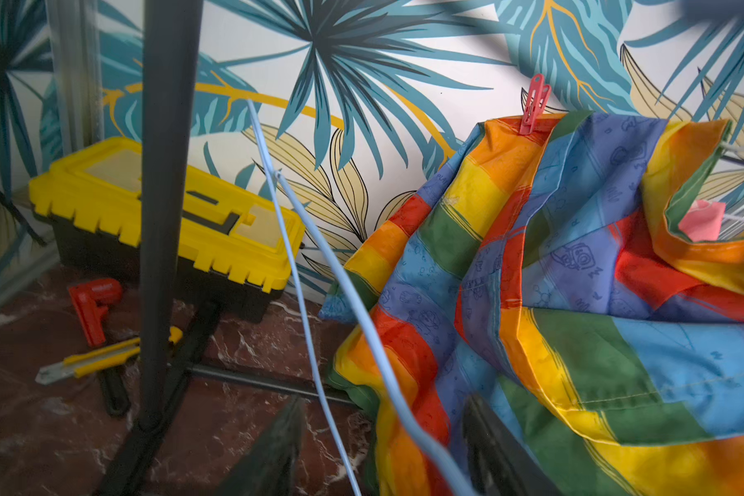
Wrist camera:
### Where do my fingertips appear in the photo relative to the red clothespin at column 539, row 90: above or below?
In the photo, the fingertips are below the red clothespin at column 539, row 90.

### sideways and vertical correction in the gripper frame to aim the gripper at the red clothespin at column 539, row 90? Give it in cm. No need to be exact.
Move the gripper 16 cm right and 9 cm up.

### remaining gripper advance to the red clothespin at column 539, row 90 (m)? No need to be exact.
0.26 m ahead.

